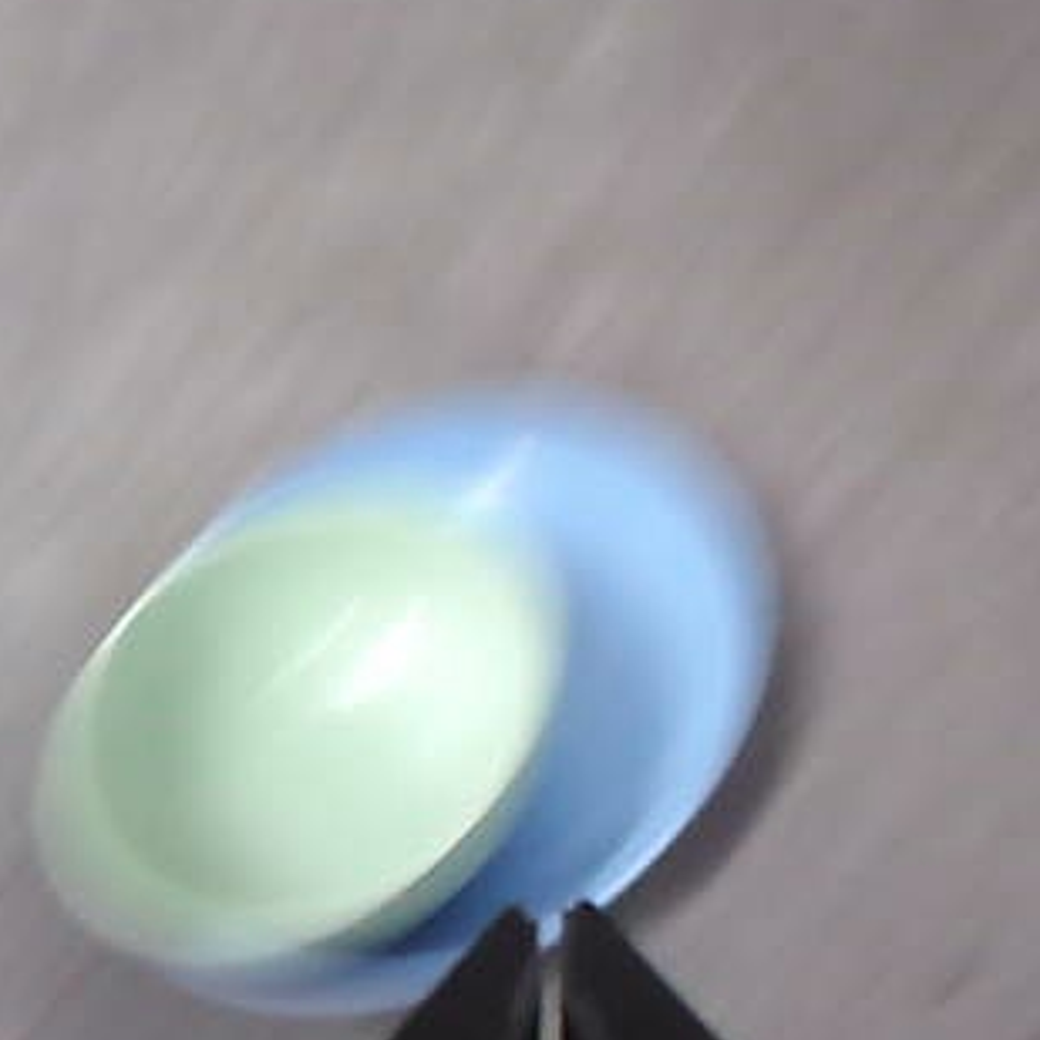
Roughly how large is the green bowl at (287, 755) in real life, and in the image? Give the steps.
Real size ≈ 13.8 cm
Edge pixels: (209, 964), (380, 507)
Size in pixels = √((380 - 209)² + (964 - 507)²) = 488 px
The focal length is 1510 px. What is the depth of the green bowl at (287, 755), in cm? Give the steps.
Distance from the camera = focal length × real size / size in pixels = 1510 × 13.8 / 488 = 42.7 cm
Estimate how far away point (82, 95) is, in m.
0.734
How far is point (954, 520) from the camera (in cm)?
47.3
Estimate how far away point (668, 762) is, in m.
0.425
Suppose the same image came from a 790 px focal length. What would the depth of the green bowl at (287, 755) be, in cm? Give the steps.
Distance from the camera = focal length × real size / size in pixels = 790 × 13.8 / 488 = 22.3 cm
